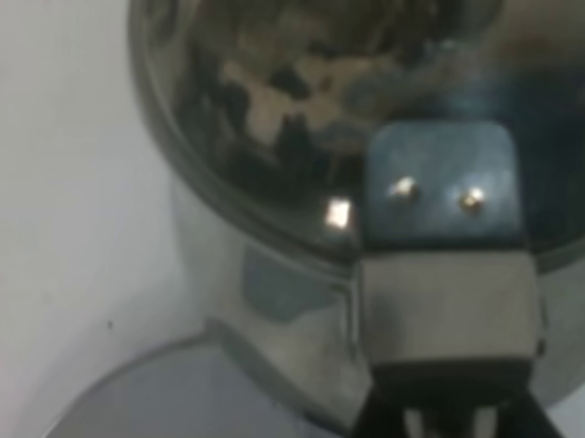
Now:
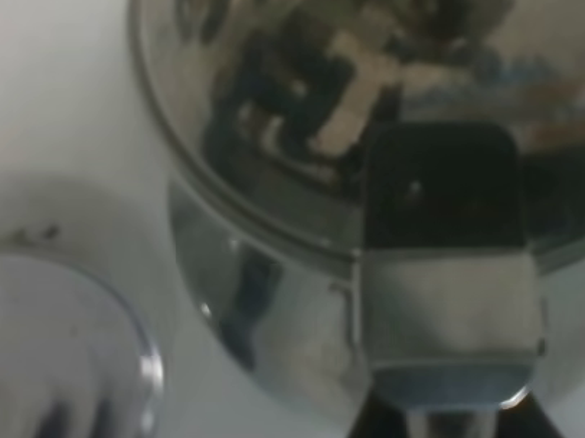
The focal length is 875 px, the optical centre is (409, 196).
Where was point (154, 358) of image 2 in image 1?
hidden
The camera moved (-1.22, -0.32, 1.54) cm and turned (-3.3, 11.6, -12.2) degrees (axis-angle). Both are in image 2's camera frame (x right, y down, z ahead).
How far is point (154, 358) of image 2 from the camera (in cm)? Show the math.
In image 1: hidden, so can't triangulate
Depth by eye ≈ 21.7 cm
